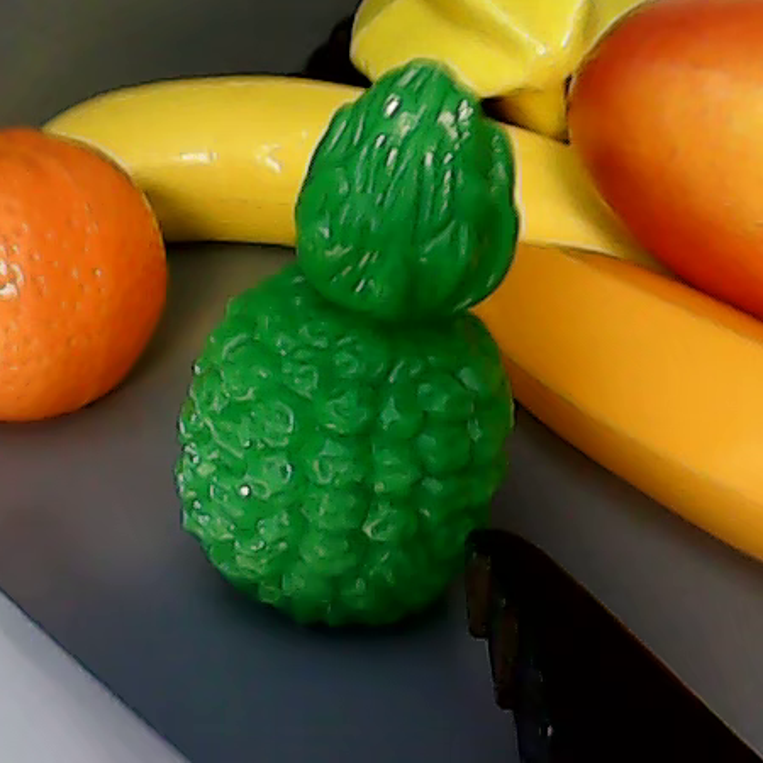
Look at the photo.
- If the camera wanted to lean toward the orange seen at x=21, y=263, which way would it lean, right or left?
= left
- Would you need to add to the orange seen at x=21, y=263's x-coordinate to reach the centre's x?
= yes
